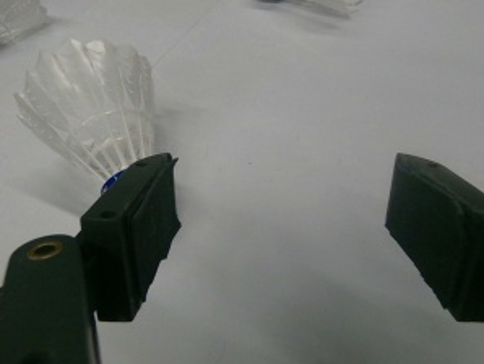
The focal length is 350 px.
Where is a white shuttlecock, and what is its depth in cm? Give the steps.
Position in the image: (86, 99)
Edge pixels: (40, 55), (151, 147)
Size in pixels = sqrt((151 - 40)^2 + (147 - 55)^2) = 144 px
Actual size: about 5.6 cm
Depth = focal length * actual size / size in pixels = 350 * 5.6 / 144 = 13.6 cm
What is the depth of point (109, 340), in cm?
12.2
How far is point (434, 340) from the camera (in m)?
0.109
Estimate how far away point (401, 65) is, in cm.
19.6
